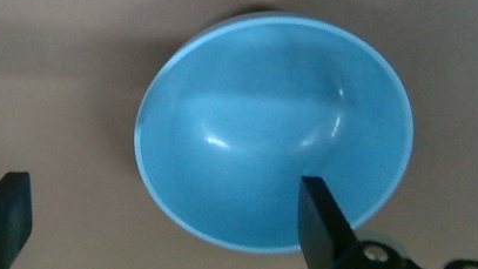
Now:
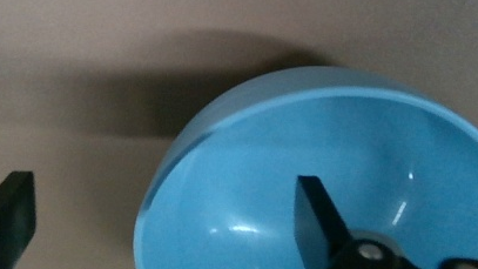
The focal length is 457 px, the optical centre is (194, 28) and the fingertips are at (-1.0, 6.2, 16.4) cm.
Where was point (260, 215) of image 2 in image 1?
[228, 134]
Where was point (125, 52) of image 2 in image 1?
[130, 9]
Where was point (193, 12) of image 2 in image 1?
out of view
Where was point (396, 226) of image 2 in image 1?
[333, 138]
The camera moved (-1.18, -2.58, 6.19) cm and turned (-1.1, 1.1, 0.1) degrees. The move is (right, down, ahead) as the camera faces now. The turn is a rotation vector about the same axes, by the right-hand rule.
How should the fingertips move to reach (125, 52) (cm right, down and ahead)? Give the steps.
In image 1: (130, 9)
Lens distortion: small
Without the rotation = (130, 9) rotated by (1.1, -1.1, -0.1) degrees = (121, 0)
Shift in y = 0 − 52 = -52 px
Pixels from centre = 0 − 28 = -28 px
Depth = (focal length × move down − pixels from centre × move ahead) ÷ shift = (457 × (-2.58) − (-28) × 6.19) ÷ (-52) = (-1179.06 − (-173.32)) ÷ (-52) = -1005.74 ÷ (-52) = 19.3 cm
Right of the camera = (x − centre x) × depth ÷ focal length = (125 − 194) × 19.3 ÷ 457 = -2.9 cm
Down from the camera = (y − centre y) × depth ÷ focal length = (52 − 28) × 19.3 ÷ 457 = 1.0 cm
Offset = (right, down, depth) − fingertips = (-2.9, 1.0, 19.3) − (-1.0, 6.2, 16.4) = (-1.9, -5.2, 2.9) cm
Between the fingers? no
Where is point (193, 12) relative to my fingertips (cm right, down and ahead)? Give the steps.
In image 1: out of view, so can't triangulate
Depth ≈ 18.7 cm
Right of the camera = (x − centre x) × depth ÷ focal length = (193 − 194) × 18.7 ÷ 457 = 0.0 cm
Down from the camera = (y − centre y) × depth ÷ focal length = (12 − 28) × 18.7 ÷ 457 = -0.7 cm
Offset = (right, down, depth) − fingertips = (0.0, -0.7, 18.7) − (-1.0, 6.2, 16.4) = (1.0, -6.9, 2.3) cm
Between the fingers? no
